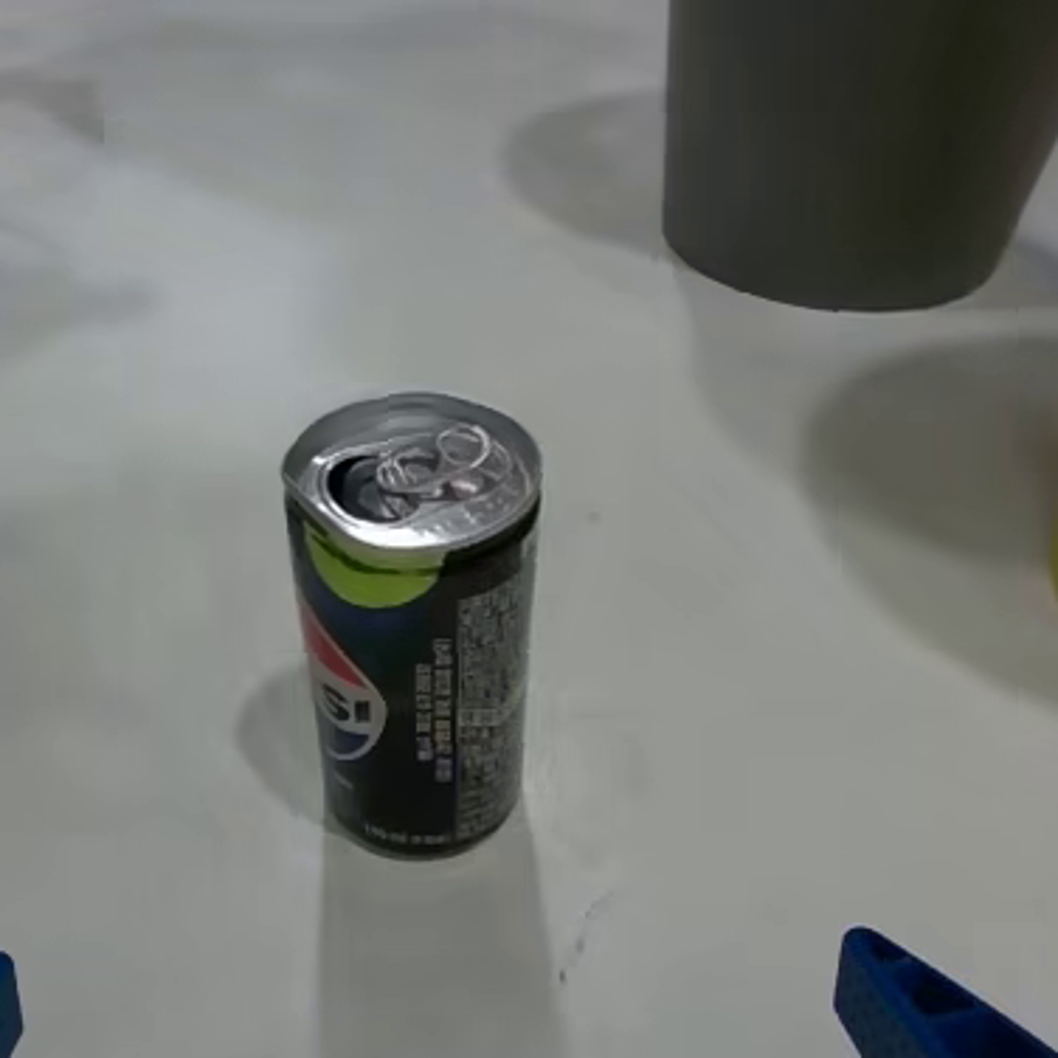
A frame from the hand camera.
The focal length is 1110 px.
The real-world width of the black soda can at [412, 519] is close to 4.7 centimetres.
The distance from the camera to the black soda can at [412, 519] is 20.9 centimetres.
